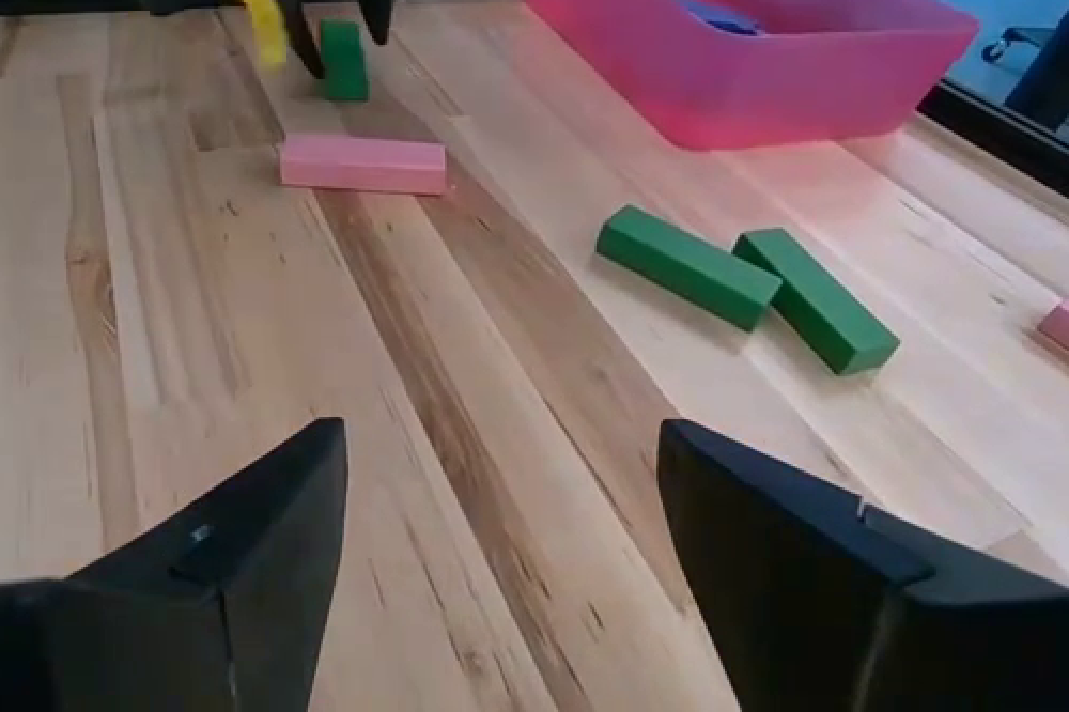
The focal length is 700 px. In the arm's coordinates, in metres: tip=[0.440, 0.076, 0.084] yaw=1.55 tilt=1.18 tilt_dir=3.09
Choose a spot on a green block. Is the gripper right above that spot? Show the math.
Green block: pixel (732, 287)
Going straight down, the gripper lands at: (467, 678)
Gap right in the picture ≈ 0.105 m
Gap up in the picture ≈ 0.147 m
Picture right, in the arm's axes = (cos(yaw), sin(yaw)) = (cos(1.55), sin(1.55)) = (0.021, 1.000)
Picture up, in the arm's axes = (-sin(yaw), cos(yaw)) = (-1.000, 0.021)
Move = gap right × picture right + gap up × picture up = 0.105 × (0.021, 1.000) + 0.147 × (-1.000, 0.021) = (-0.145, 0.108) m
Goal = tip + move = (0.440, 0.076) + (-0.145, 0.108) = (0.295, 0.184) m
Length of the move = √((-0.145)² + 0.108²) = 0.181 m
Lined up (within 0.02 m)? 0.181 ≥ 0.02, so no
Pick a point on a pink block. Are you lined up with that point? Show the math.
Pink block: pixel (323, 159)
Going straight down, the gripper lands at: (467, 678)
Gap right in the picture ≈ -0.065 m
Gap up in the picture ≈ 0.214 m
Picture right, in the arm's axes = (cos(yaw), sin(yaw)) = (cos(1.55), sin(1.55)) = (0.021, 1.000)
Picture up, in the arm's axes = (-sin(yaw), cos(yaw)) = (-1.000, 0.021)
Move = gap right × picture right + gap up × picture up = -0.065 × (0.021, 1.000) + 0.214 × (-1.000, 0.021) = (-0.215, -0.061) m
Goal = tip + move = (0.440, 0.076) + (-0.215, -0.061) = (0.225, 0.015) m
Length of the move = √((-0.215)² + (-0.061)²) = 0.223 m
Lined up (within 0.02 m)? 0.223 ≥ 0.02, so no
